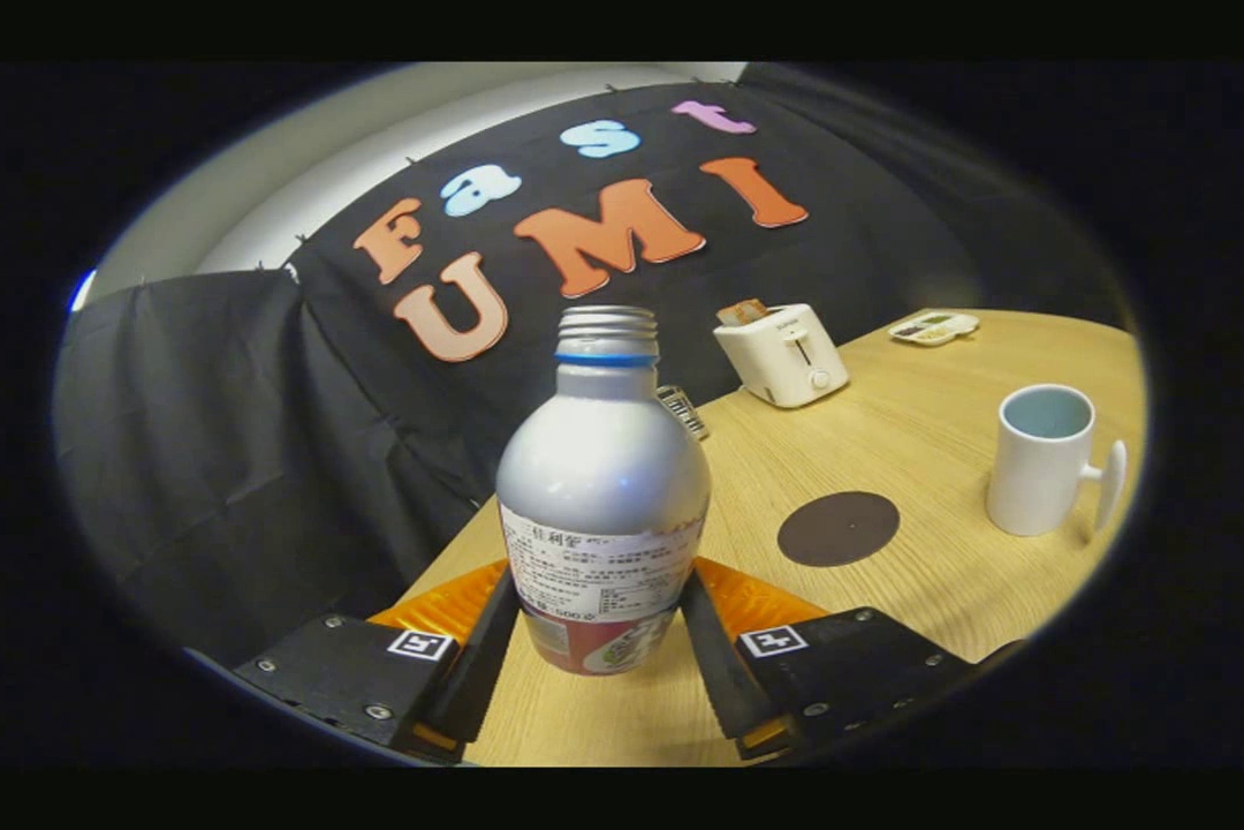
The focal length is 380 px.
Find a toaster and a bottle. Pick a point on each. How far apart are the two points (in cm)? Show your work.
Toaster: at (786, 352), depth ≈ 46.5 cm
Bottle: at (602, 506), depth ≈ 9.2 cm
Offset across the image ≈ 31.2 cm
Depth offset = 46.5 − 9.2 = 37.3 cm
Straight-line distance = √(offset across the image² + depth offset²) = √(31.2² + 37.3²) = 48.6 cm
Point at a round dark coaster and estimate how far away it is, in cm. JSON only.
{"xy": [839, 528], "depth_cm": 25.1}
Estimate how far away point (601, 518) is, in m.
0.092
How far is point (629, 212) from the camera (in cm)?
76.8
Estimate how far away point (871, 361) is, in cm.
47.0
